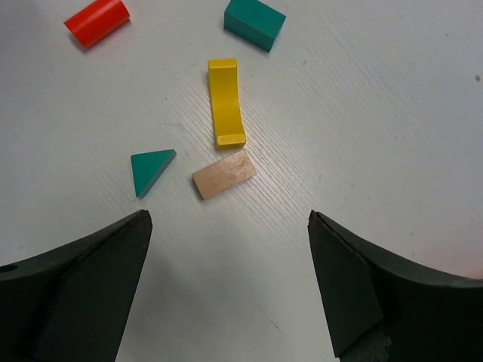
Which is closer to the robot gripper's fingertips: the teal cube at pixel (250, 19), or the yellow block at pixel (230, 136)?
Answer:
The yellow block.
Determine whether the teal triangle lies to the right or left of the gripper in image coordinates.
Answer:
Left.
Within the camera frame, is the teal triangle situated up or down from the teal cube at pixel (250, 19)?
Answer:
Down.
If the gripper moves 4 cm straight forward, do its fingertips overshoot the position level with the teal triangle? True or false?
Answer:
False.
